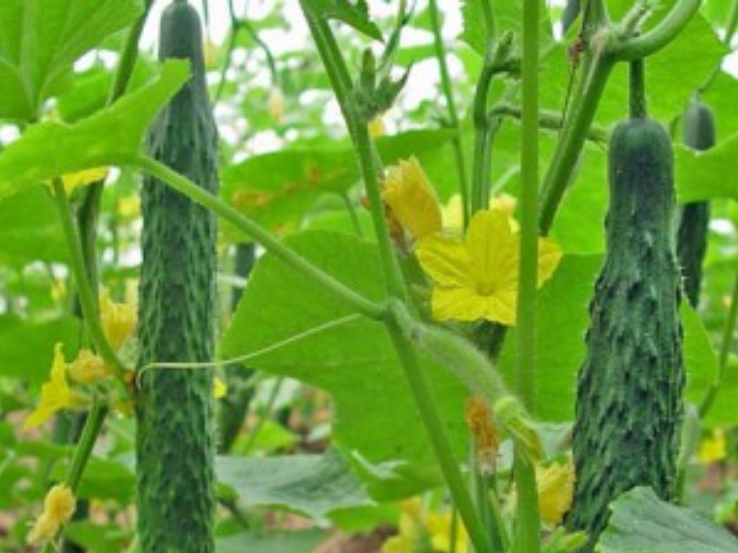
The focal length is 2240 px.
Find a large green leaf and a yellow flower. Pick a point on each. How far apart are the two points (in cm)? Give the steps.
Large green leaf: pixel (373, 359), depth ≈ 127.3 cm
Yellow flower: pixel (480, 270), depth ≈ 105.6 cm
Difference in the image plane ≈ 6.6 cm
Depth difference = 127.3 − 105.6 = 21.7 cm
Straight-line distance = √(difference in the image plane² + depth difference²) = √(6.6² + 21.7²) = 22.7 cm
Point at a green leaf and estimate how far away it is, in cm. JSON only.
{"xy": [45, 164], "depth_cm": 102.9}
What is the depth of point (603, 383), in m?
1.01
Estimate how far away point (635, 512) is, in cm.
98.9
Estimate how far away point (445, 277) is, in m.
1.06
